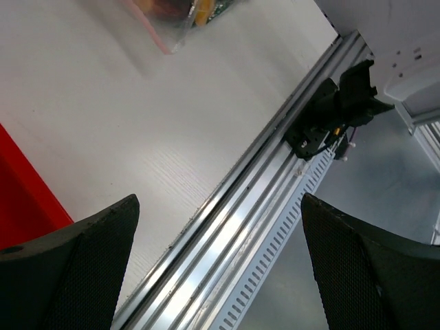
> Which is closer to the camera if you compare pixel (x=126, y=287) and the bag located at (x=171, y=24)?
pixel (x=126, y=287)
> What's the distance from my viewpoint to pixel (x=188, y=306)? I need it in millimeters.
358
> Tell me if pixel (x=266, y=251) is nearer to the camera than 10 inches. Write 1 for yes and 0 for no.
0
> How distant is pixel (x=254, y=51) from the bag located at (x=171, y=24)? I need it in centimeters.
16.8
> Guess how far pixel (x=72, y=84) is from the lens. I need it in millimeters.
337
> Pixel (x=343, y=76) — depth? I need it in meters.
0.440
